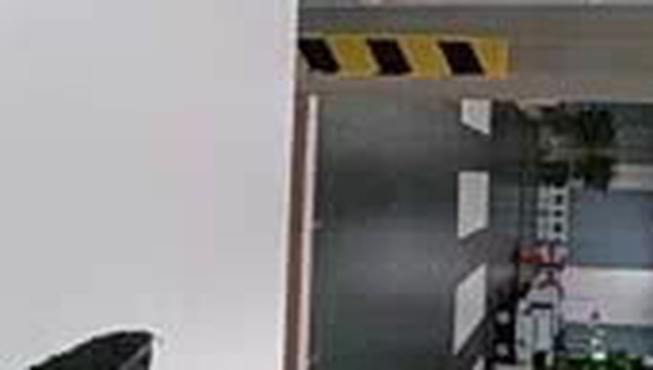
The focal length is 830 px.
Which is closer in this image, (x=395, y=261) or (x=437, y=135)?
(x=395, y=261)

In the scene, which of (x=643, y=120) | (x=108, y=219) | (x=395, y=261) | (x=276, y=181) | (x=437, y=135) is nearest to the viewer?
(x=108, y=219)

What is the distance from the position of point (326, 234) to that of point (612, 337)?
8.440 metres

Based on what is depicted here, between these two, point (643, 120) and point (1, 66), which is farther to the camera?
point (643, 120)

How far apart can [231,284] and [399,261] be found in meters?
4.213

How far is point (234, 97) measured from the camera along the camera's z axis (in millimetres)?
497

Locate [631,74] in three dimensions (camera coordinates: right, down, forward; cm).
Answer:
(78.4, -28.4, 202.4)

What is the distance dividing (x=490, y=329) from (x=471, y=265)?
1728mm

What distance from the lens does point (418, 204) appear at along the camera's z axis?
5.066 meters

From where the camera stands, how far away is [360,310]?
394.9 cm

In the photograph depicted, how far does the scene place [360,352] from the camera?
3.974m

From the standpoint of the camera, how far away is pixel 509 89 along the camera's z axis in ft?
7.826

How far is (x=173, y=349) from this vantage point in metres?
0.443

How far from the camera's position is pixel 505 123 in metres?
9.646

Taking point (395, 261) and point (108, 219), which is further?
point (395, 261)

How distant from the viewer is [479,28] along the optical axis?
2.016 m

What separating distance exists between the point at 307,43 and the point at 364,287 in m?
2.018

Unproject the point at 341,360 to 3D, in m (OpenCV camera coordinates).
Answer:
(0.082, 0.754, 3.661)

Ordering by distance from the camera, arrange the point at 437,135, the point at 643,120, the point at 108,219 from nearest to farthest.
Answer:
the point at 108,219, the point at 437,135, the point at 643,120

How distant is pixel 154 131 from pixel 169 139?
0.046ft

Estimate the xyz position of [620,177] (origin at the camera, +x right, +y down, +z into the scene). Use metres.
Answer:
(3.952, -0.094, 10.679)

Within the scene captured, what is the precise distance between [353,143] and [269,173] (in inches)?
124.86

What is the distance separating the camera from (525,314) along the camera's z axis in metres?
9.403
